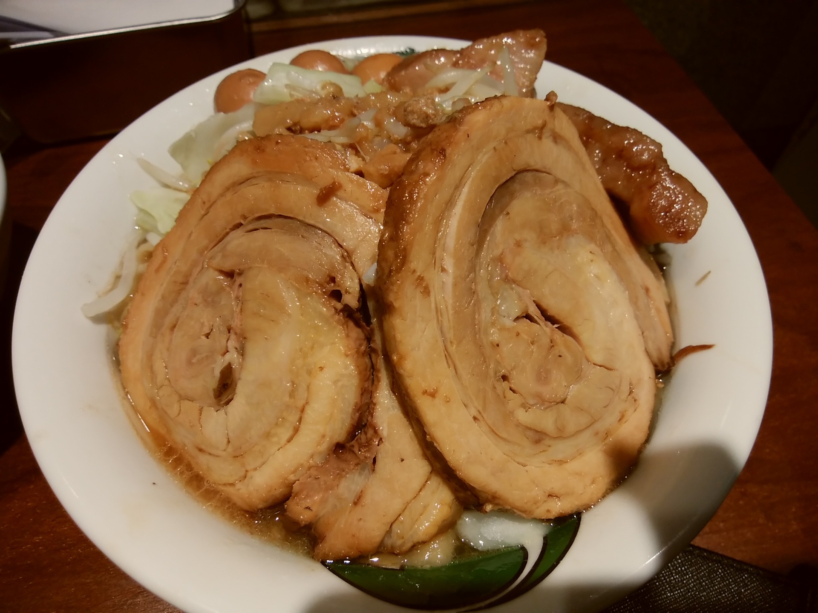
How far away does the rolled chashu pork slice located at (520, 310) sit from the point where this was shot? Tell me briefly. Roughly 7.2 inches.
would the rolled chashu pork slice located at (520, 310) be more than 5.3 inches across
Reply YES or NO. NO
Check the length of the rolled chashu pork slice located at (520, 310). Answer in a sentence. That's around 4.3 inches.
